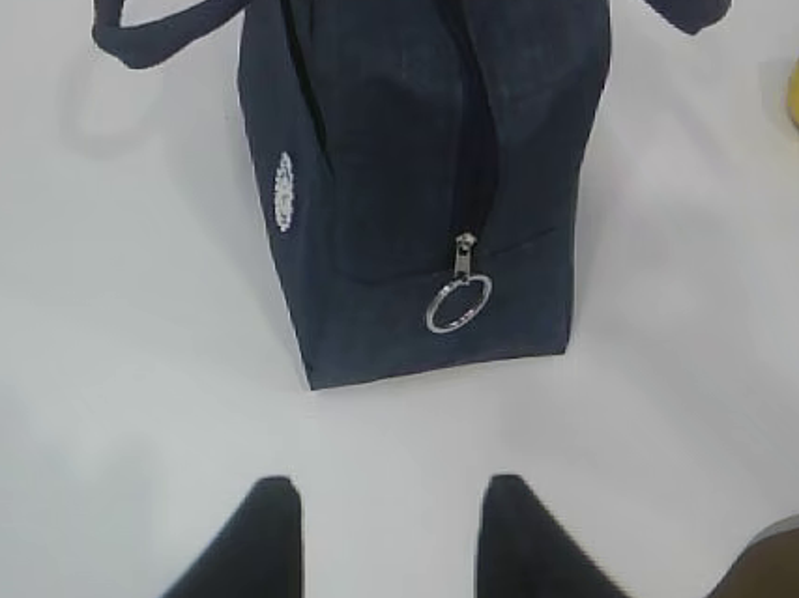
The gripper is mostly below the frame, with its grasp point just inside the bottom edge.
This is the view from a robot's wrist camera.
(1) How far left or right, up or down, and forward or back must the fingertips move to reach the bag near (423, 51)?
Solution: Approximately 1.2 centimetres to the right, 4.4 centimetres up and 20.6 centimetres forward.
